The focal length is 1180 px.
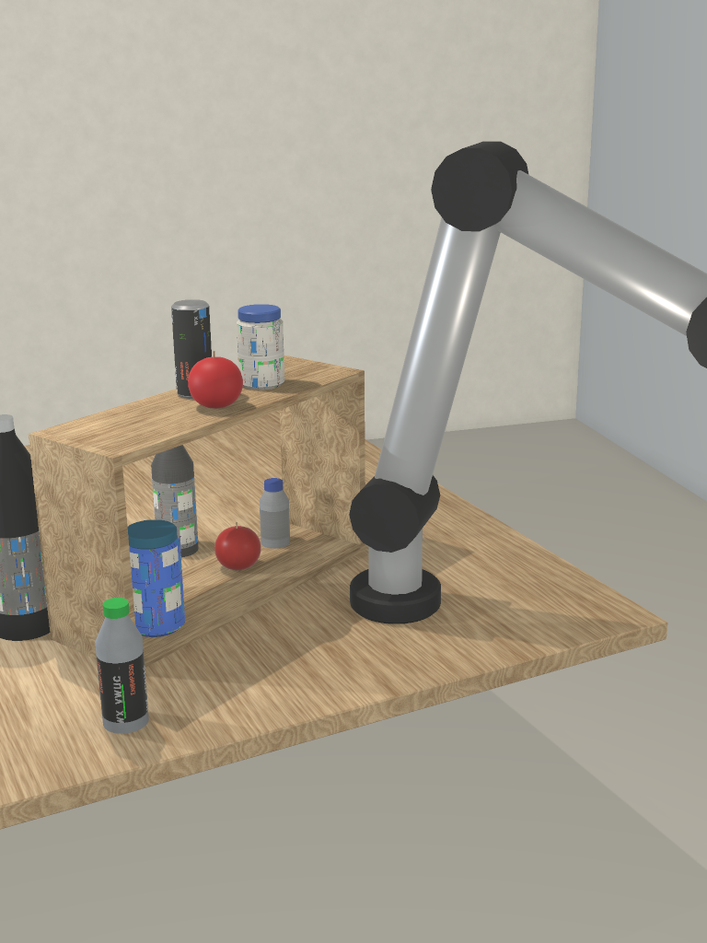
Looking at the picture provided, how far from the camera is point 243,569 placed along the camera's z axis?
181.7cm

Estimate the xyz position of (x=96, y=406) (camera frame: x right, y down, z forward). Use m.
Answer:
(-1.063, -0.268, 4.887)

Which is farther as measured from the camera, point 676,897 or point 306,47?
point 306,47

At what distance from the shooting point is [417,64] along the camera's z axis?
4799mm

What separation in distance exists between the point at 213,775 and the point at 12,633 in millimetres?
1340

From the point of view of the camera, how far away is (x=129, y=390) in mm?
4904

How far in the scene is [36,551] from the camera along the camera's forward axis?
1.617 meters

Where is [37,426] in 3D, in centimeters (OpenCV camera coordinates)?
(-129.5, -18.3, 484.6)

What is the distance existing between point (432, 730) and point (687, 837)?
0.698 meters

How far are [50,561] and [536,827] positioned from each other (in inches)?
59.67

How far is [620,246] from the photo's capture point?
1.448m

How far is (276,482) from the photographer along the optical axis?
188.4 cm

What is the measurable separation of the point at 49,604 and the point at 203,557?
0.333m

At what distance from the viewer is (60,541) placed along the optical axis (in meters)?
1.568

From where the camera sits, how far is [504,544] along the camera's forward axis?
1.941 meters

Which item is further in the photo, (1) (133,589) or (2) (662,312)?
(1) (133,589)

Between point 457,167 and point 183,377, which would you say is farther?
point 183,377
